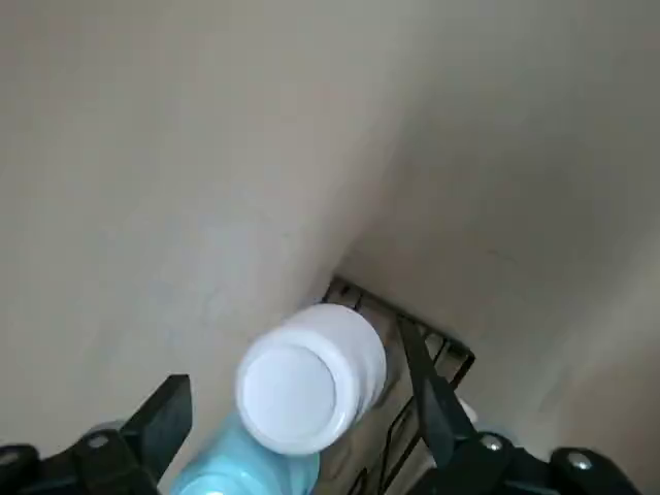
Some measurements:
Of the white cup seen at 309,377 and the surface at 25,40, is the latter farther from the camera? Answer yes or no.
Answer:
Yes
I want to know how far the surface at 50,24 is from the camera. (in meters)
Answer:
Approximately 0.323 m.
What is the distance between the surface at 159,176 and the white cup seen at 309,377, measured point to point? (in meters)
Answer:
Estimated: 0.238 m.
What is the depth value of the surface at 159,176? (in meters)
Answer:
Roughly 0.334 m.
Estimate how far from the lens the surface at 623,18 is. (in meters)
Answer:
The surface at 623,18 sits about 0.301 m away.
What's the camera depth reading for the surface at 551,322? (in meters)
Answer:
Depth: 0.331 m.
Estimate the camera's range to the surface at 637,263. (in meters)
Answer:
Approximately 0.322 m.
